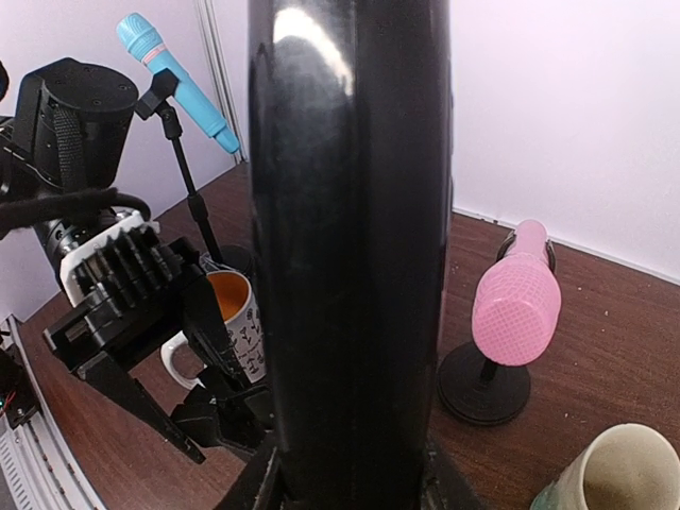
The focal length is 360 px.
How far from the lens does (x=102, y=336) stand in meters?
0.141

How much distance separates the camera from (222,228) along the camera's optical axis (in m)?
0.684

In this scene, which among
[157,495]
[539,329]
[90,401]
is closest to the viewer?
[539,329]

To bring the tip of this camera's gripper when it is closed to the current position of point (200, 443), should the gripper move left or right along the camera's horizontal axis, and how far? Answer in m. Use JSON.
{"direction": "left", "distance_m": 0.079}

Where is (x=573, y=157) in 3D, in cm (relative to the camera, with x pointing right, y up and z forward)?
(36.6, 15.2, 48.7)

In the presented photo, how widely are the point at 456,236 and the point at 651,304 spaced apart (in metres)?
0.359

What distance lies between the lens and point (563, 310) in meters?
0.445

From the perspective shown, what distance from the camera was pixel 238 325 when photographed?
350 mm

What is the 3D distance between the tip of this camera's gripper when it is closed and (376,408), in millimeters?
47

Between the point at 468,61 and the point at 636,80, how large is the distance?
272 millimetres

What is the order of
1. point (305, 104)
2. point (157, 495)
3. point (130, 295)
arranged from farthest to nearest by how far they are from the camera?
point (157, 495)
point (130, 295)
point (305, 104)

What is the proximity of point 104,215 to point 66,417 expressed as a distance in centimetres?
40.9

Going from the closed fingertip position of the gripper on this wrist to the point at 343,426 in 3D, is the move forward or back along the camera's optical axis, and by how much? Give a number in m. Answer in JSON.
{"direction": "back", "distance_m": 0.037}

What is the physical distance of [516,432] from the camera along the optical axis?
12.87 inches

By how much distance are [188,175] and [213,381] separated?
1.211 feet

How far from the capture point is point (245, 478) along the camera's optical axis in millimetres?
68

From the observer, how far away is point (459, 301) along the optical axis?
0.486 metres

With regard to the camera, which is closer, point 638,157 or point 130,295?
point 130,295

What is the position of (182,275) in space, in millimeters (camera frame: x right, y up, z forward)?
(-85, -12, 175)

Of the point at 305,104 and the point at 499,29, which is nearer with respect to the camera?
the point at 305,104

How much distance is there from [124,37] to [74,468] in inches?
21.30

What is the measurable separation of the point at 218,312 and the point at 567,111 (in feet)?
1.810

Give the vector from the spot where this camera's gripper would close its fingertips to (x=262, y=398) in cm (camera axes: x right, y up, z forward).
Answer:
(-4.4, -2.1, 8.1)

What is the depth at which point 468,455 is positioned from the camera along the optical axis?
0.319 m

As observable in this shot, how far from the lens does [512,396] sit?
0.346 meters

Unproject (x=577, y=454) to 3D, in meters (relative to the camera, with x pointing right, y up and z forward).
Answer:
(0.251, -0.218, 0.291)

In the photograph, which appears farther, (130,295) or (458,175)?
(458,175)
